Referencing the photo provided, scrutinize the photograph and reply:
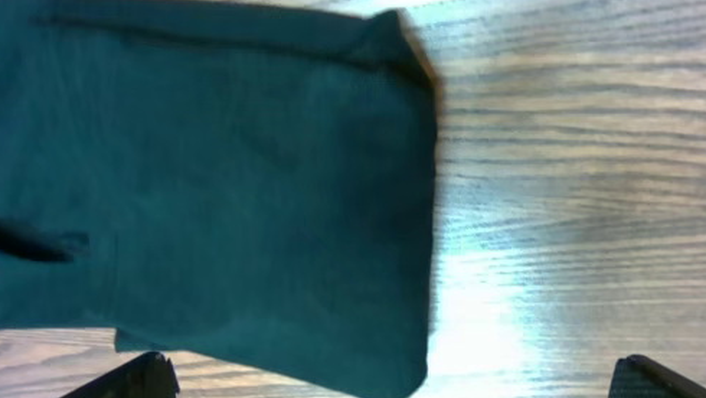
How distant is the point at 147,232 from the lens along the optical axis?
0.257 metres

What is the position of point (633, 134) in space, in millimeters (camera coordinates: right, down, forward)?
(115, -26, 182)

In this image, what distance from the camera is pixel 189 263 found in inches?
10.11

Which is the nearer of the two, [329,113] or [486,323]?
[329,113]

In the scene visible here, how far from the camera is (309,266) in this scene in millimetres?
236

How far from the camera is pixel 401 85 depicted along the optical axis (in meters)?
0.192

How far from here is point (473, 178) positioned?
208 mm

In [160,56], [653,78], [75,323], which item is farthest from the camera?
[75,323]

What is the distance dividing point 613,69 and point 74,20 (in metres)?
0.234

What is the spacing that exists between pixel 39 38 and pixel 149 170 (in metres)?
0.076

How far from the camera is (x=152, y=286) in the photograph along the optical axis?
0.884 ft

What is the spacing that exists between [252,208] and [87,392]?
0.521 ft

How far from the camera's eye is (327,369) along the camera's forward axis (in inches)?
10.38

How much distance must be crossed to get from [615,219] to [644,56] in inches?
2.73

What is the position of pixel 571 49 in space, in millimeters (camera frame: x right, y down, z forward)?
(86, -58, 177)

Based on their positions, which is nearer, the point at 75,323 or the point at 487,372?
the point at 487,372

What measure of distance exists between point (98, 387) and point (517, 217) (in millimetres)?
177

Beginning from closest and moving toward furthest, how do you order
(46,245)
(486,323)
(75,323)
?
(486,323) → (46,245) → (75,323)

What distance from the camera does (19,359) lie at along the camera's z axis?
35.2 cm

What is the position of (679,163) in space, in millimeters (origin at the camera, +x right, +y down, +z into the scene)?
(135, -15, 181)

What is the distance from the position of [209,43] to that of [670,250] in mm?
223

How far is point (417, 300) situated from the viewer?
0.770ft

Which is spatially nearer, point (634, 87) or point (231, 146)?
point (634, 87)
